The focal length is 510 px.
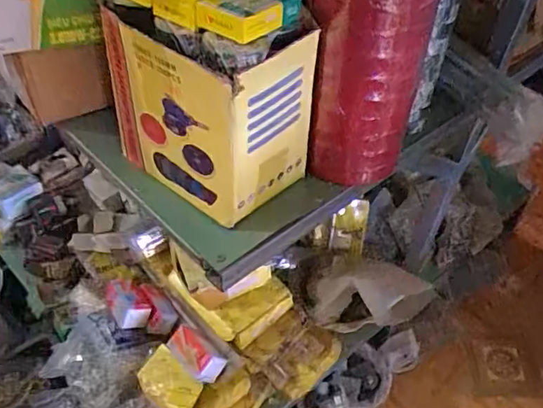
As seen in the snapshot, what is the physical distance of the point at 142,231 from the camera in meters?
1.022

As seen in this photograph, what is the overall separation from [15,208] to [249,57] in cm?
91.4

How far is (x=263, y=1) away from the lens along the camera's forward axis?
17.40 inches

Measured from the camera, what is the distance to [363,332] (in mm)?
997

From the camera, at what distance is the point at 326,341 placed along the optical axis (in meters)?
0.965

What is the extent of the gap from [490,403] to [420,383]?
164 millimetres

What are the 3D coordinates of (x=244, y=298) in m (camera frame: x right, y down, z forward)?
(-0.051, 0.177, 0.947)

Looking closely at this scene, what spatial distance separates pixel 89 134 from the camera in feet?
1.999

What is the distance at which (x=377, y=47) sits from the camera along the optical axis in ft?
1.523

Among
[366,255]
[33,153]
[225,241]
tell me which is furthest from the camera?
[33,153]

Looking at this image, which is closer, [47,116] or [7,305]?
[47,116]

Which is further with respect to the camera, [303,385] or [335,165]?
[303,385]

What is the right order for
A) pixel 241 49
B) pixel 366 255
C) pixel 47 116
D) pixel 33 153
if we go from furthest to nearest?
pixel 33 153, pixel 366 255, pixel 47 116, pixel 241 49

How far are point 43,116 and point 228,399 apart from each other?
54.4 centimetres

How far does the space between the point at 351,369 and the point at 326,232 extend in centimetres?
31.6

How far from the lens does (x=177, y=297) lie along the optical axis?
3.213 feet

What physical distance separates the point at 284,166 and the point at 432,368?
867 millimetres

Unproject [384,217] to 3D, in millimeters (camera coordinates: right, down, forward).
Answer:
(251, 30, 1125)

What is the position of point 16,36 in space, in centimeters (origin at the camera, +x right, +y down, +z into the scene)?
(-24.1, -15.8, 50.4)

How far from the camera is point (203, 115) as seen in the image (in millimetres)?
451

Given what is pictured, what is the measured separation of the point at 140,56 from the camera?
46.5cm

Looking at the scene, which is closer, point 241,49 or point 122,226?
point 241,49

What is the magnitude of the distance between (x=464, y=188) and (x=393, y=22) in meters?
0.828
